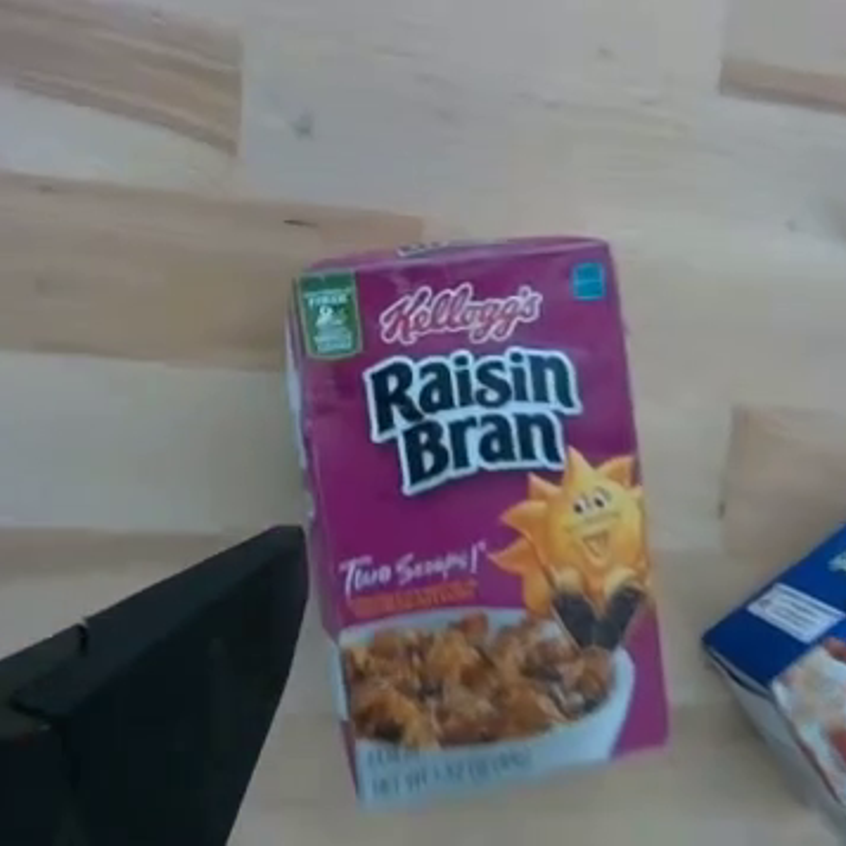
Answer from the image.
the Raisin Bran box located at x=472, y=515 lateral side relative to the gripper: left
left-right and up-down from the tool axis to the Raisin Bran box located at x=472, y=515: left: 19 mm, down: 21 mm
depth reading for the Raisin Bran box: 169 mm
